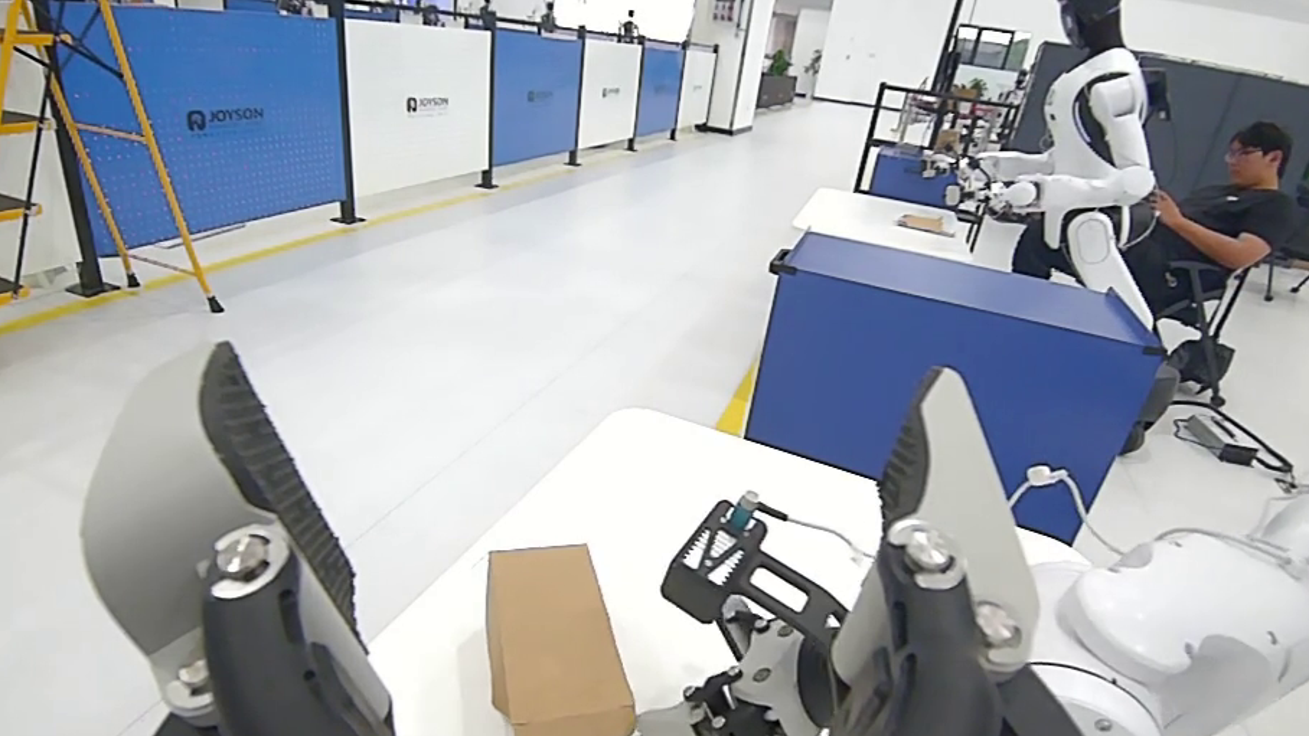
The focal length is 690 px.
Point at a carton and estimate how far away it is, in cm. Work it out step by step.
Location: (557, 643)
Edge pixels: (489, 660), (615, 637)
Size in the image = sqrt((615 - 489)^2 + (660 - 637)^2) = 128 px
Physical size: about 8.8 cm
Distance = focal length * physical size / size in the image = 690 * 8.8 / 128 = 47.4 cm
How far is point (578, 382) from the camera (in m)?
2.457
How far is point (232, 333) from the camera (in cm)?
247.8
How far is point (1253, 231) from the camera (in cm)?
268.2
